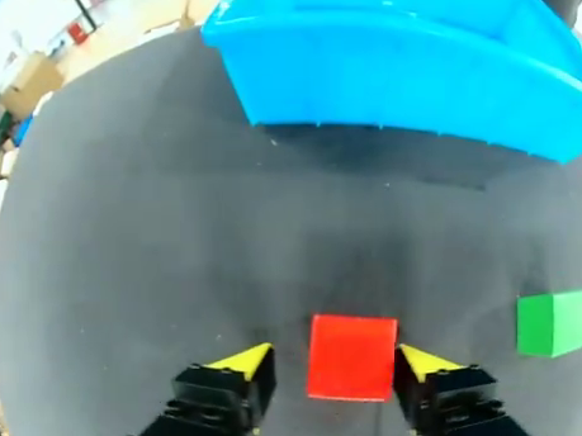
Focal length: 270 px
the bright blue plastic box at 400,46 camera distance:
3 inches
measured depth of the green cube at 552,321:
3 inches
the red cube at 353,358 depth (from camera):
3 inches
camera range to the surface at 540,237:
4 inches
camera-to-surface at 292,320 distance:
4 inches
